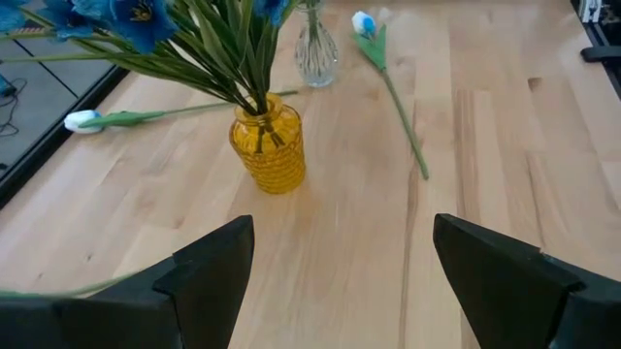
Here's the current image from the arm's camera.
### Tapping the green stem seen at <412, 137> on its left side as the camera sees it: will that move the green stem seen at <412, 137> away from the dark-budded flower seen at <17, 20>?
Yes.

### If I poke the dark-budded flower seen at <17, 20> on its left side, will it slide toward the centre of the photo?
Yes.

